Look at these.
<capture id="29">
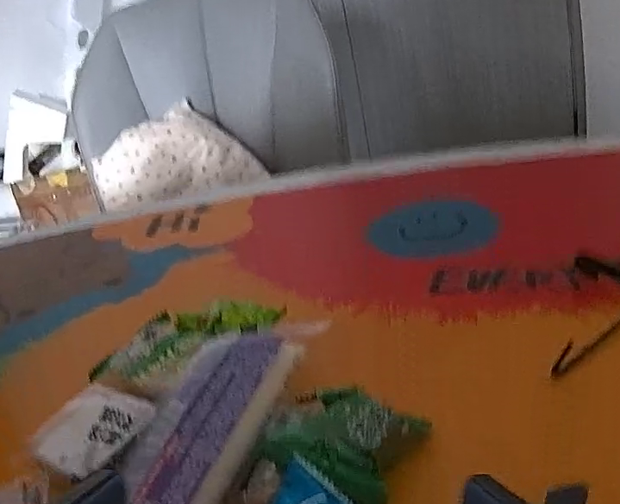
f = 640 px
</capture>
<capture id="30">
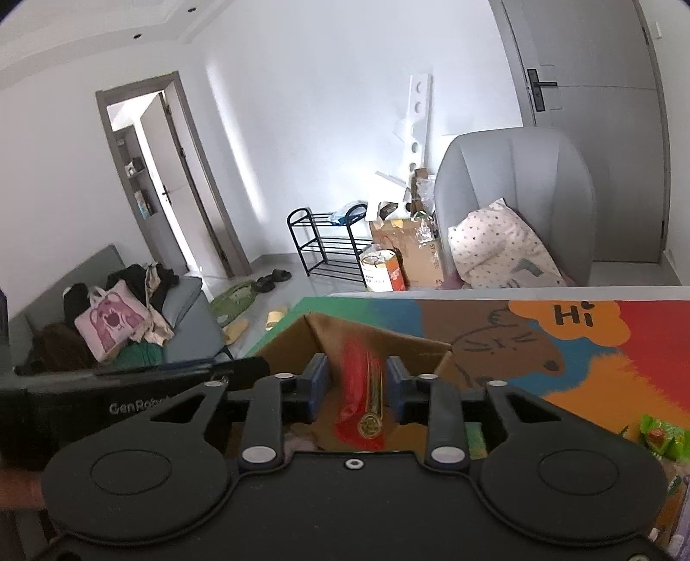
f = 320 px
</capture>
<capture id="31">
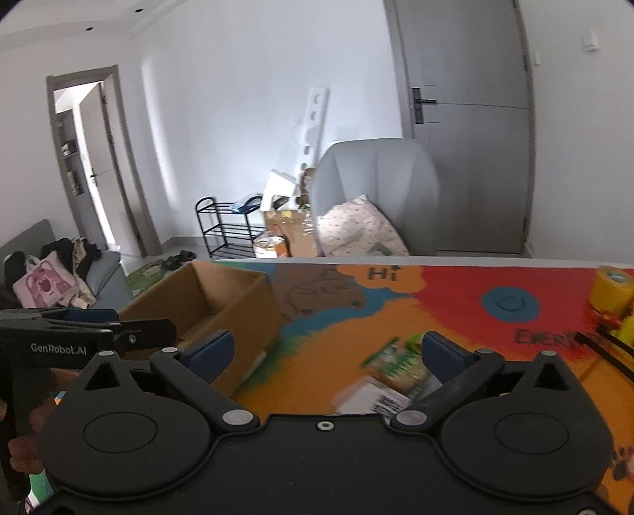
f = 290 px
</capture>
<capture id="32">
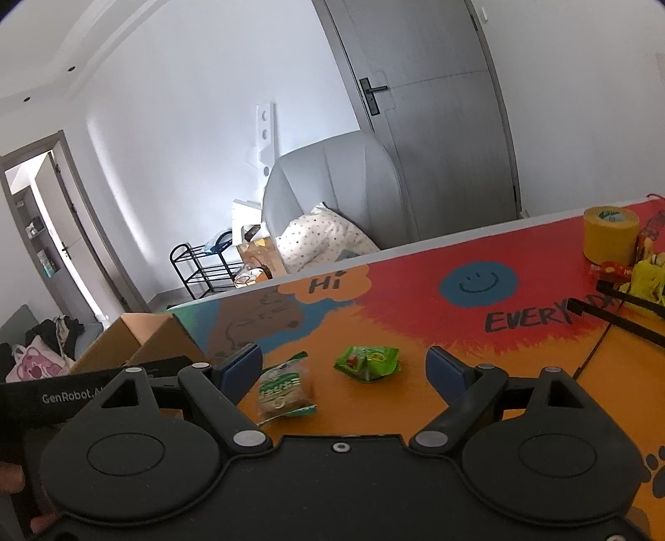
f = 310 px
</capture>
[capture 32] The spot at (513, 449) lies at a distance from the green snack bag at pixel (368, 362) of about 22 cm.
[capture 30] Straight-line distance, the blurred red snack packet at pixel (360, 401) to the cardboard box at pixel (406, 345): 12 cm.
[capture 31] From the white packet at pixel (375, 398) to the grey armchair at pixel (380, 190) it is 91 cm.
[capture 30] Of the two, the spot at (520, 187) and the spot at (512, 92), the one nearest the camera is the spot at (520, 187).
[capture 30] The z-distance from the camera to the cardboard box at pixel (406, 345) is 24 cm.
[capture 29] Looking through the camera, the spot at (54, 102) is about 183 cm away.
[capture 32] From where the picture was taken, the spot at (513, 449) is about 5 cm away.
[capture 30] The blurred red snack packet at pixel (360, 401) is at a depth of 12 cm.
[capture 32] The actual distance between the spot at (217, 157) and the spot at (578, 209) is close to 210 cm.
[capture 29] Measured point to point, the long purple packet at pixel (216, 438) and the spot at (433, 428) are 10 cm apart.
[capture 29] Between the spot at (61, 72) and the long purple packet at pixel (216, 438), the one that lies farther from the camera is the spot at (61, 72).
